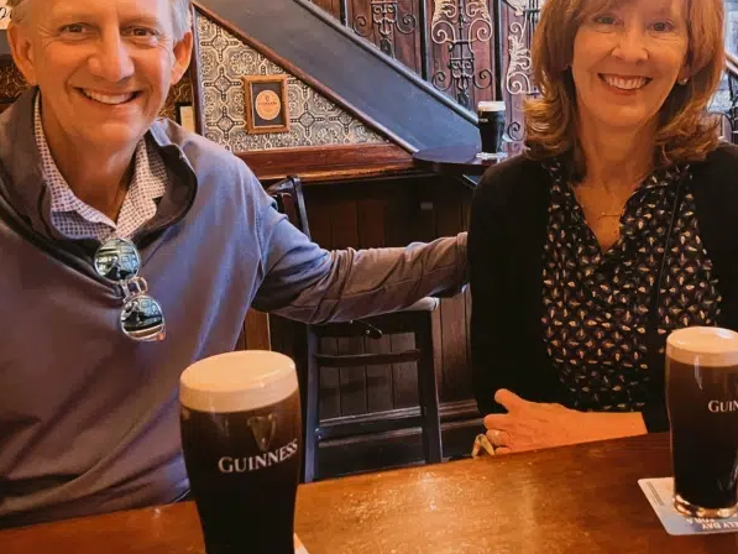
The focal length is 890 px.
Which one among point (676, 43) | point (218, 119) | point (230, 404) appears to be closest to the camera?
point (230, 404)

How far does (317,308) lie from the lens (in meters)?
1.75

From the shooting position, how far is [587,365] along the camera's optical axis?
1425 millimetres

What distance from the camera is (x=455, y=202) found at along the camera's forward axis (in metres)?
3.72

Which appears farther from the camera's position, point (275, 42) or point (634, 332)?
point (275, 42)

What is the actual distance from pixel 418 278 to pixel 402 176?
1.92 metres

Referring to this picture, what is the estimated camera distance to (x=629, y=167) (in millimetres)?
1522

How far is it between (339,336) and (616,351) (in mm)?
1636

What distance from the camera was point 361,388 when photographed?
3.46 metres

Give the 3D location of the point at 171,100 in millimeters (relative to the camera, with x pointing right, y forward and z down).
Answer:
(-906, 4141, -813)

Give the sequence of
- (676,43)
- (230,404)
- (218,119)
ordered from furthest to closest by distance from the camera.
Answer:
(218,119) > (676,43) > (230,404)

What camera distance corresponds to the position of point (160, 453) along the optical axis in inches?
55.5

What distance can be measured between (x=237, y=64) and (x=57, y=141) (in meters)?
2.15

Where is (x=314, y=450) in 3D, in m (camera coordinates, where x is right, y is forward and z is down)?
(-0.17, 2.97, 0.56)

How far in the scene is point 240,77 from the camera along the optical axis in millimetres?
3491

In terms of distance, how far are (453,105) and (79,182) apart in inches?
100

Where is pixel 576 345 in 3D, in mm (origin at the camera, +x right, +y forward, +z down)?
(335, 1427, 110)

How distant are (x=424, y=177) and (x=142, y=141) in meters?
2.21

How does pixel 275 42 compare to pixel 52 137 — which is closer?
pixel 52 137

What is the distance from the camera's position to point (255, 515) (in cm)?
78

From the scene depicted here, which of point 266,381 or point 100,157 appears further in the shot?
point 100,157

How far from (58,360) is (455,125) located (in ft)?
8.85

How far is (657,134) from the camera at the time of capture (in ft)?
4.83
